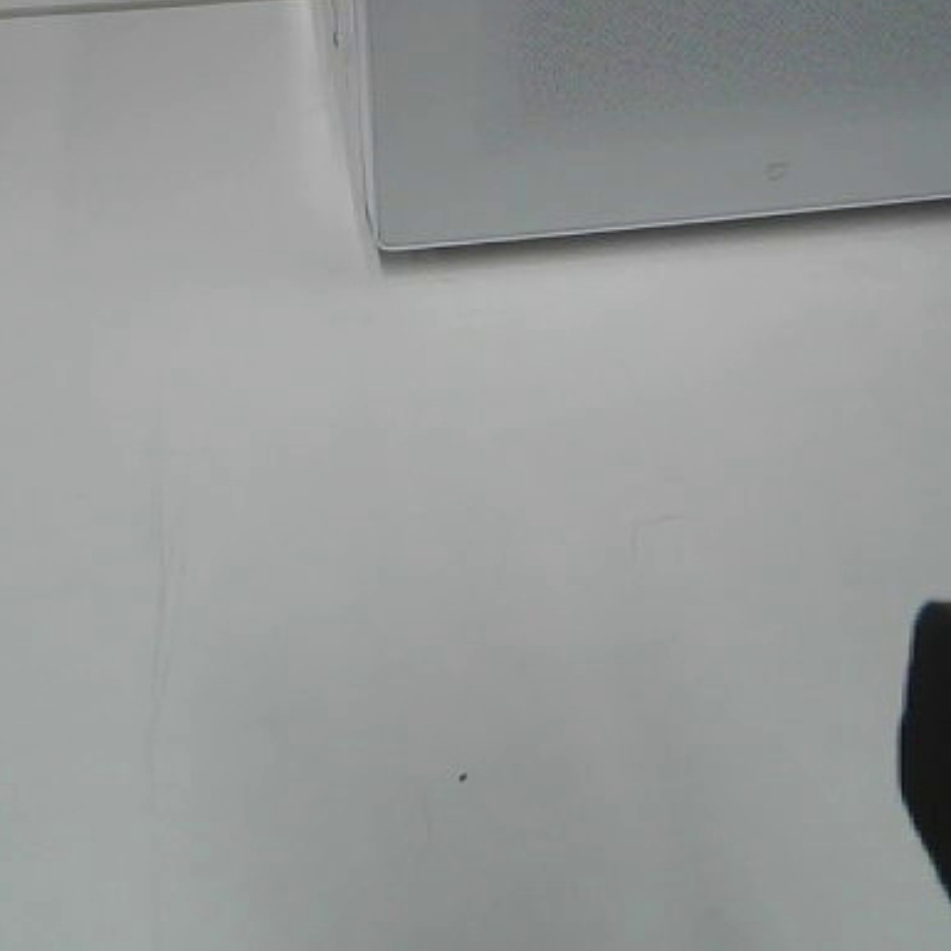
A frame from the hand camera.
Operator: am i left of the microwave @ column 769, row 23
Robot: yes
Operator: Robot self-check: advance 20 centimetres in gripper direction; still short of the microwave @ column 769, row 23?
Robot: yes
